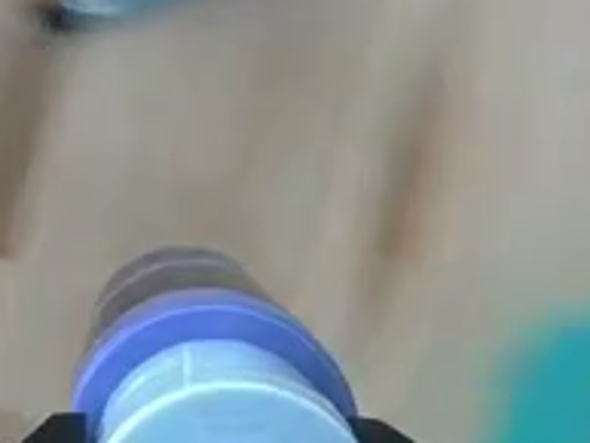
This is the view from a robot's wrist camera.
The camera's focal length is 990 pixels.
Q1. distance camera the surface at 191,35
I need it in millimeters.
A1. 264 millimeters.

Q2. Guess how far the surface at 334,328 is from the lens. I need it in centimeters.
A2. 27.1 centimeters.

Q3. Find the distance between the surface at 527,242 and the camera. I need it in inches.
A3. 11.0 inches.

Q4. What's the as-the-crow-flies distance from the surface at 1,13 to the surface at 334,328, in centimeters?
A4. 12.2 centimeters.

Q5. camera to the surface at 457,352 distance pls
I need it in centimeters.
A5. 27.7 centimeters.

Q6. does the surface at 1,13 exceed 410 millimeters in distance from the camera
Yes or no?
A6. No.

